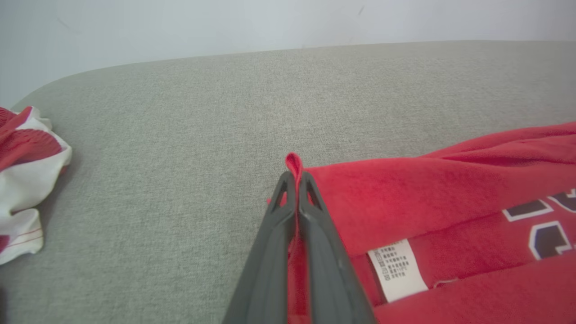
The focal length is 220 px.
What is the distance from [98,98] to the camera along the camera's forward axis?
0.777ft

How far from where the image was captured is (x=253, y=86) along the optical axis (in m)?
0.23

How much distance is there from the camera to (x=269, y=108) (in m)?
0.20

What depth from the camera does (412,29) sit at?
1.554 ft

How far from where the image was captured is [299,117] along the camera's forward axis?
0.633 feet

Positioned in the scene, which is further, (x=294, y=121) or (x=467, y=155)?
(x=294, y=121)

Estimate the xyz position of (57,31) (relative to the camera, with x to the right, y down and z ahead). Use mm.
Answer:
(-453, -272, 387)

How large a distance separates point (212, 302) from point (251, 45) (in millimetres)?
486

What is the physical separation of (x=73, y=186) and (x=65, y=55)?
1.553 feet

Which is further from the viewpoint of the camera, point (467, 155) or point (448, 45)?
point (448, 45)

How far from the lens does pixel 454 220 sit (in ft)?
0.41

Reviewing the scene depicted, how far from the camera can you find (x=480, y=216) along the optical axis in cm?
12.8

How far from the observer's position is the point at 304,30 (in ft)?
1.48

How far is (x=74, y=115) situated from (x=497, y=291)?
0.37 m

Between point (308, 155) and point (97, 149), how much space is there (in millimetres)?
180

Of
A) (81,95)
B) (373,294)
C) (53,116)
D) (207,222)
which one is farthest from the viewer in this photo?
(81,95)

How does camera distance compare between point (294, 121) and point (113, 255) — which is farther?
point (294, 121)

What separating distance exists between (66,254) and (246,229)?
0.11 meters

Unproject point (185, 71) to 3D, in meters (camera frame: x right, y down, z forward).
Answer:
(-0.129, -0.124, 0.265)

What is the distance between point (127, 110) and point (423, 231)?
0.907ft

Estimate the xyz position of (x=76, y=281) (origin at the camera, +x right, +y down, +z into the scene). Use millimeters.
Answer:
(-124, 65, 118)

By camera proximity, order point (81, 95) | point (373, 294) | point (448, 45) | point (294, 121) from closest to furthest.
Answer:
point (373, 294)
point (294, 121)
point (81, 95)
point (448, 45)

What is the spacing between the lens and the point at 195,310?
11.0 centimetres
